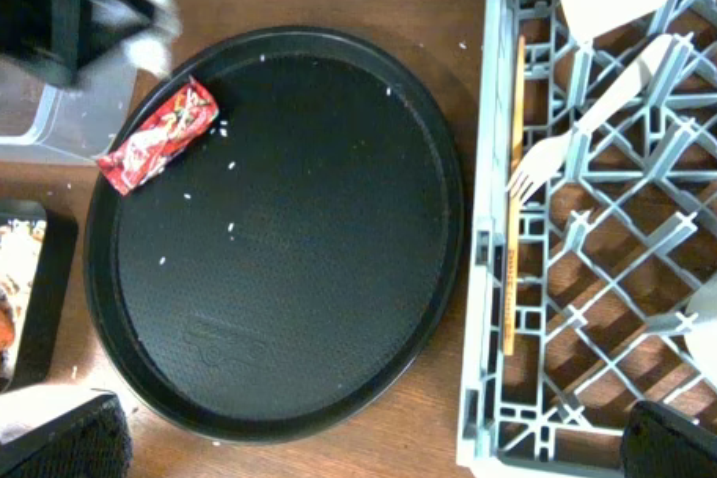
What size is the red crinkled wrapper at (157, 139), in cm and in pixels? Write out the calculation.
Real size ≈ 12.8 cm
Opposite edges: (110, 182), (210, 93)
Size in pixels = √((210 - 110)² + (182 - 93)²) = 134 px
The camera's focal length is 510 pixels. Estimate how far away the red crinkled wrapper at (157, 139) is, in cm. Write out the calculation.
Distance = focal length × real size / size in pixels = 510 × 12.8 / 134 = 48.7 cm
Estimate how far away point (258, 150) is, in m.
0.469
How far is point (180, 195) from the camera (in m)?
0.487
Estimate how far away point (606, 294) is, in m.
0.356
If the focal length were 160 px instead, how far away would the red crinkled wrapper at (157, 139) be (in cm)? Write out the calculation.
Distance = focal length × real size / size in pixels = 160 × 12.8 / 134 = 15.3 cm
